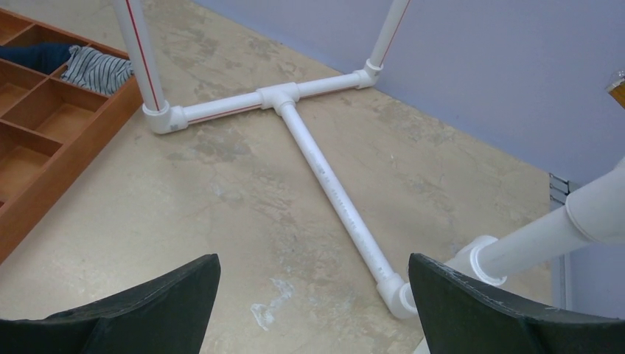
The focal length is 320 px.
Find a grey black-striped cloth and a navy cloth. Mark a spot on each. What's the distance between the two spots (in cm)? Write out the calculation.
Grey black-striped cloth: at (98, 71), depth: about 44.1 cm
Navy cloth: at (42, 57), depth: about 43.9 cm
Offset in the image plane: about 7.9 cm
Depth offset = 44.1 - 43.9 = 0.2 cm
Total distance = sqrt(offset in the image plane^2 + depth offset^2) = sqrt(7.9^2 + 0.2^2) = 7.9 cm
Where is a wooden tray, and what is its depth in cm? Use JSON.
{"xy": [61, 121], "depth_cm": 43.6}
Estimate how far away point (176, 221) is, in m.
0.398
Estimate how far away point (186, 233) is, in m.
0.394
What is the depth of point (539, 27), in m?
0.452
